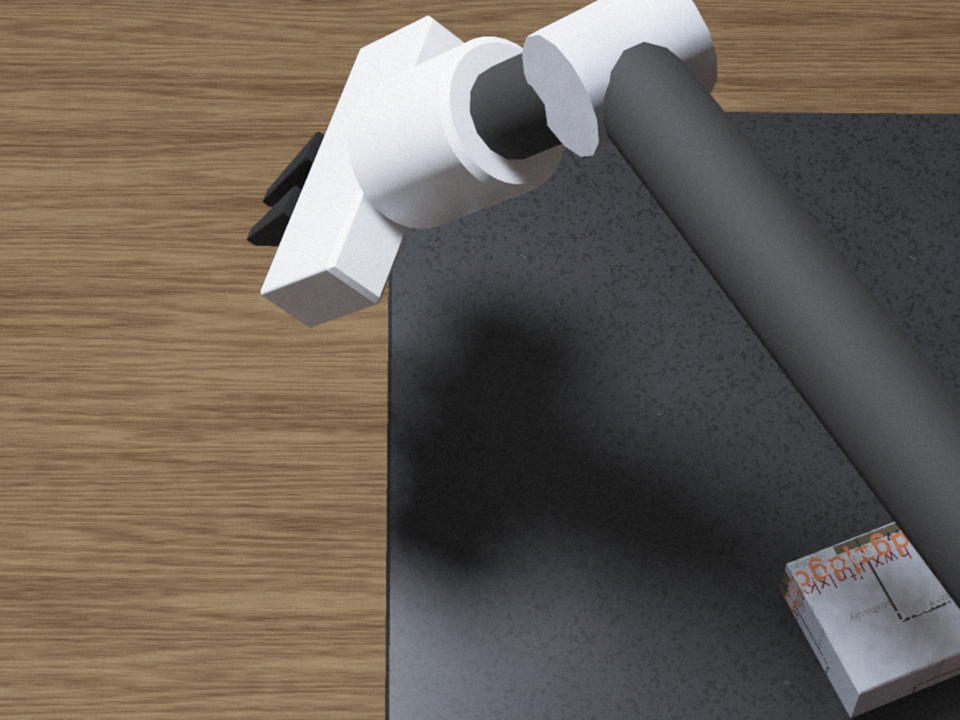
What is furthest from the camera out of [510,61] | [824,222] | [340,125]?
[824,222]

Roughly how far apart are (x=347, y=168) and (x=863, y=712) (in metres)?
0.34

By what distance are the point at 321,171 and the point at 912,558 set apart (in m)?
0.33

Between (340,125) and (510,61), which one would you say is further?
(340,125)

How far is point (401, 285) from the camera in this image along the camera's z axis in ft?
4.22

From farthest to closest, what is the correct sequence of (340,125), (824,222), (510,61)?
1. (824,222)
2. (340,125)
3. (510,61)

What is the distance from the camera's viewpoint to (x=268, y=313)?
7.820ft

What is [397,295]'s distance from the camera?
1284mm

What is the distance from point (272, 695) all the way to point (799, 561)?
3.507 feet

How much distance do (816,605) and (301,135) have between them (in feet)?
4.61

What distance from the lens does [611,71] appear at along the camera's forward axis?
96.3cm

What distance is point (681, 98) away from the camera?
3.083 ft

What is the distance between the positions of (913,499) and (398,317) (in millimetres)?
519

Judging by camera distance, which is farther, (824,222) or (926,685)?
(824,222)

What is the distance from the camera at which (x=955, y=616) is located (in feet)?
3.83

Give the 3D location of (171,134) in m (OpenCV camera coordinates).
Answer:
(-0.300, -0.219, 2.490)

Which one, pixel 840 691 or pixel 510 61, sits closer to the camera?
pixel 510 61

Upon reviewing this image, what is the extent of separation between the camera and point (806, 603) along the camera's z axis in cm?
117.2

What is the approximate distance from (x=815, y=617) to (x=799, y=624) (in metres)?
0.03

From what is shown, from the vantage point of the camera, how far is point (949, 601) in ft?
3.84

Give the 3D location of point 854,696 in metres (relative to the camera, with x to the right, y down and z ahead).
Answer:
(0.169, 0.152, 1.153)

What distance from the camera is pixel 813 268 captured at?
862 mm

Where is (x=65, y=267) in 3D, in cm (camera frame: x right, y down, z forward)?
(-38.9, -8.7, 240.4)
